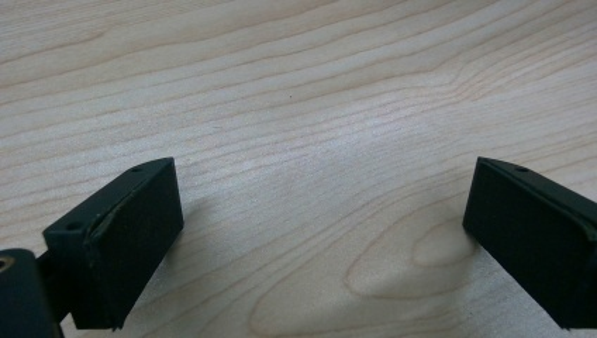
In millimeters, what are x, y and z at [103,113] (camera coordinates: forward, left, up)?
(128, 82, 24)

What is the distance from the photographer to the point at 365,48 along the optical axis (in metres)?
0.150

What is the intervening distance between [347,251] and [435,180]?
1.79 inches

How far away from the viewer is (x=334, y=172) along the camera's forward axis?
119 millimetres

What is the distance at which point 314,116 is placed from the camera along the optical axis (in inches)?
5.15

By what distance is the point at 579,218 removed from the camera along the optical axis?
2.41 inches

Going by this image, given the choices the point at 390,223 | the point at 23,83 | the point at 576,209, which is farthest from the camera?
the point at 23,83

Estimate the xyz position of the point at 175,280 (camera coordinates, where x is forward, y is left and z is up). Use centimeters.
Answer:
(10.1, 4.1, -3.7)

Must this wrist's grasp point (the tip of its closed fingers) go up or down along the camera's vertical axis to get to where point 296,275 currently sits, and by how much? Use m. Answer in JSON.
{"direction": "down", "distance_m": 0.028}

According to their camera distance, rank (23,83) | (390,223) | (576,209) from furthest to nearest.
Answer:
(23,83) > (390,223) > (576,209)

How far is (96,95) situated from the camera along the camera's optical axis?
0.133m

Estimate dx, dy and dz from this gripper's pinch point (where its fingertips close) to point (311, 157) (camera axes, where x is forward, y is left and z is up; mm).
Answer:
(9, 4, 12)

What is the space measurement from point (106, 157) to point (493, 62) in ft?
0.588

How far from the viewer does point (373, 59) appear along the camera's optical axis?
14.6cm

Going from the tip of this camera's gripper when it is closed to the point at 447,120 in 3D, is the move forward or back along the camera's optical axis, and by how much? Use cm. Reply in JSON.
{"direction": "forward", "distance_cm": 1.8}

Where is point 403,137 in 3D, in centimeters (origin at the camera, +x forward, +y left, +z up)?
(12.7, -4.4, 1.3)

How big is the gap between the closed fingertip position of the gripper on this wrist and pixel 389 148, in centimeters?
3.4

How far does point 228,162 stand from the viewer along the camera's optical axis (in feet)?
0.394

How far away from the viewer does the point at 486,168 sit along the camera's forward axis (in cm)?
8.4

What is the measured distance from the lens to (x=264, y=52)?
0.481ft

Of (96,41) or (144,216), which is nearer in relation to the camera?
(144,216)

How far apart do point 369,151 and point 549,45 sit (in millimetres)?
117

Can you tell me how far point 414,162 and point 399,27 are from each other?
7.9 centimetres

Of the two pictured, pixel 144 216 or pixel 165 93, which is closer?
pixel 144 216

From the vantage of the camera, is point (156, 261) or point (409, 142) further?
point (409, 142)

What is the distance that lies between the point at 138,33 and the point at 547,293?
184 millimetres

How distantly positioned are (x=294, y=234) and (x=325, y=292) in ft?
0.071
